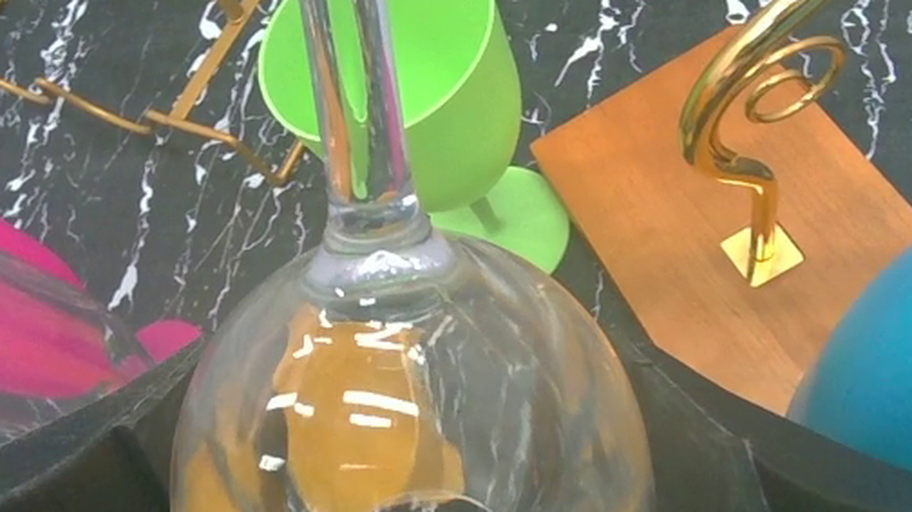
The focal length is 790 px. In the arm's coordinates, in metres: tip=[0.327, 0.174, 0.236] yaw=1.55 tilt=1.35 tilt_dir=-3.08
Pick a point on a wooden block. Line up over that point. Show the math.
Wooden block: pixel (657, 214)
Spot straight below the gripper: (596, 508)
Error right in the picture: about 0.043 m
Error up in the picture: about 0.123 m
Picture right, in the arm's axes = (cos(yaw), sin(yaw)) = (cos(1.55), sin(1.55)) = (0.021, 1.000)
Picture up, in the arm's axes = (-sin(yaw), cos(yaw)) = (-1.000, 0.021)
Move = error right * picture right + error up * picture up = 0.043 * (0.021, 1.000) + 0.123 * (-1.000, 0.021) = (-0.122, 0.046) m
Target = tip + move = (0.327, 0.174) + (-0.122, 0.046) = (0.205, 0.220) m
Length of the move = sqrt((-0.122)^2 + 0.046^2) = 0.130 m
Lined up before moving (within 0.02 m)? 0.130 >= 0.02, so no
